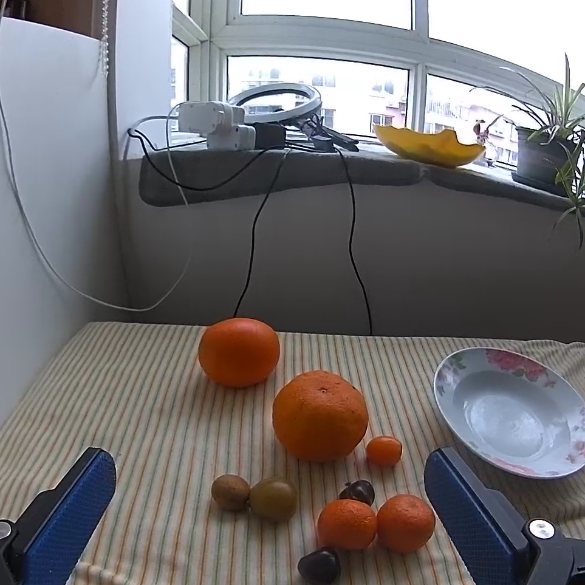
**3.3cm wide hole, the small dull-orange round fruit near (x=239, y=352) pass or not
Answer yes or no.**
no

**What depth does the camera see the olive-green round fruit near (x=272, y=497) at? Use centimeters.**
22.7

